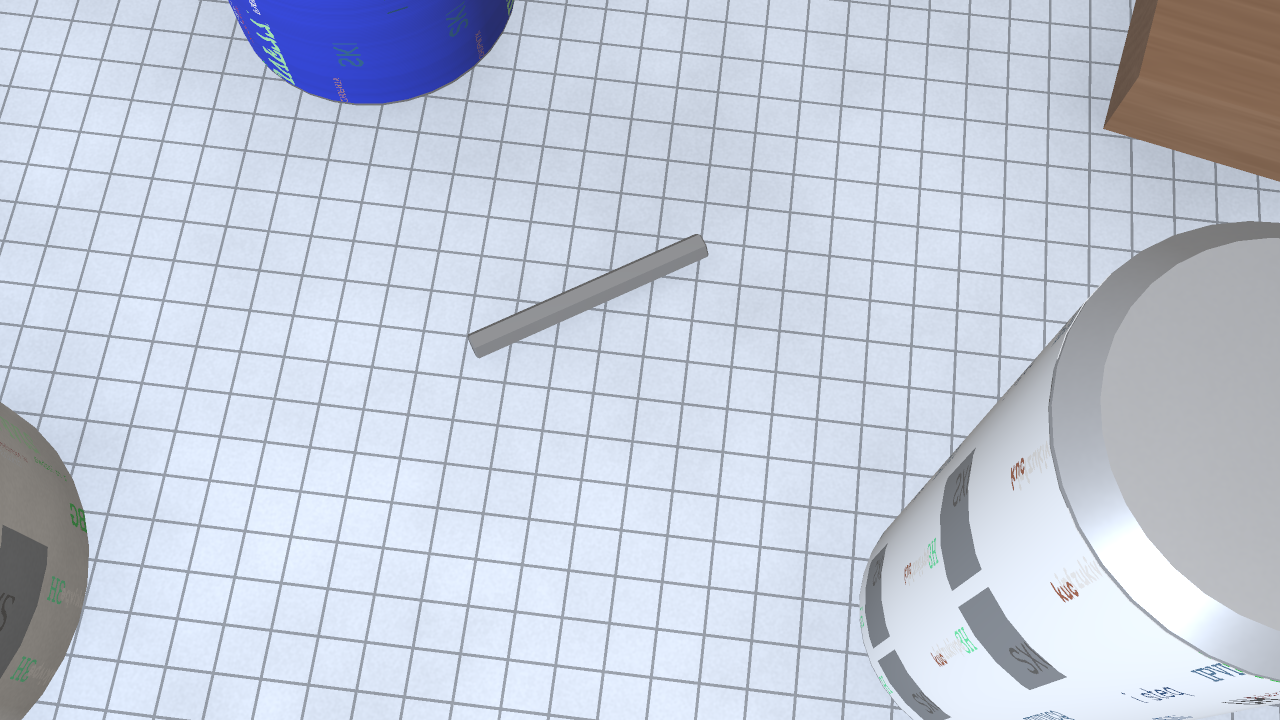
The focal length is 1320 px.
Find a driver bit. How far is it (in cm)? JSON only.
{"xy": [587, 295], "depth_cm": 28.4}
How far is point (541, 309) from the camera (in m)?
0.283
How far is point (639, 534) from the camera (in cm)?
27.2
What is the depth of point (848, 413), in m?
0.282
